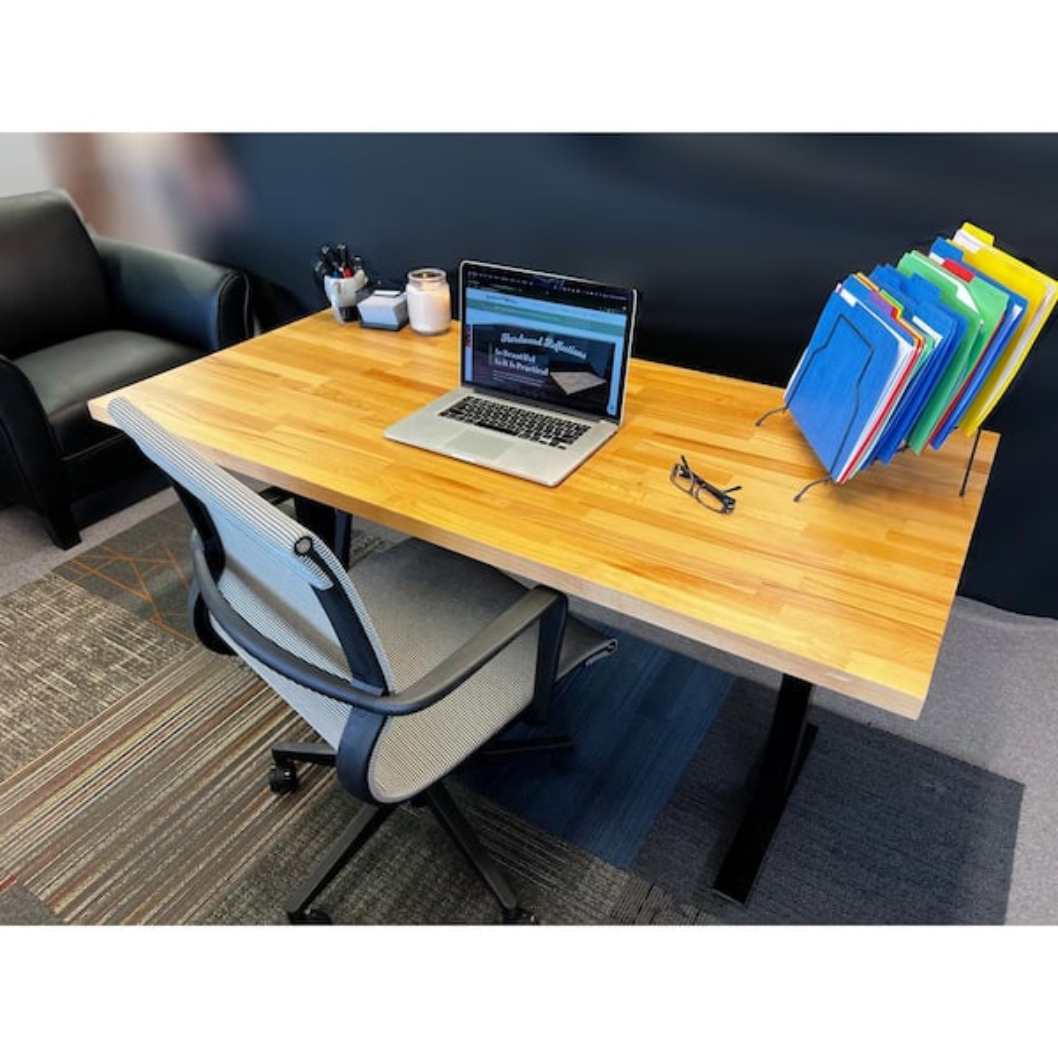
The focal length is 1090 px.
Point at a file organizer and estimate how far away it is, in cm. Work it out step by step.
Position in the image: (916, 353)
Edge pixels: (796, 498), (1028, 265)
Apparent size = sqrt((1028 - 796)^2 + (498 - 265)^2) = 329 px
True size: about 53.0 cm
Distance = focal length * true size / apparent size = 1090 * 53.0 / 329 = 175.6 cm
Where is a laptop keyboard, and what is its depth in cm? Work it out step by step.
Position in the image: (515, 422)
Edge pixels: (447, 408), (582, 432)
Apparent size = sqrt((582 - 447)^2 + (432 - 408)^2) = 137 px
True size: about 25.9 cm
Distance = focal length * true size / apparent size = 1090 * 25.9 / 137 = 206.1 cm
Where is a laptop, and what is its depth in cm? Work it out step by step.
Position in the image: (531, 372)
Edge pixels: (462, 459), (602, 283)
Apparent size = sqrt((602 - 462)^2 + (459 - 283)^2) = 225 px
True size: about 41.9 cm
Distance = focal length * true size / apparent size = 1090 * 41.9 / 225 = 203.0 cm
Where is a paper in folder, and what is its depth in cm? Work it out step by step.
Position in the image: (847, 379)
Edge pixels: (827, 471), (863, 302)
Apparent size = sqrt((863 - 827)^2 + (471 - 302)^2) = 173 px
True size: about 28.8 cm
Distance = focal length * true size / apparent size = 1090 * 28.8 / 173 = 181.5 cm
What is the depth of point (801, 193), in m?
2.318
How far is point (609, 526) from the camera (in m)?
1.778
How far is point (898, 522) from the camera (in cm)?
177.2
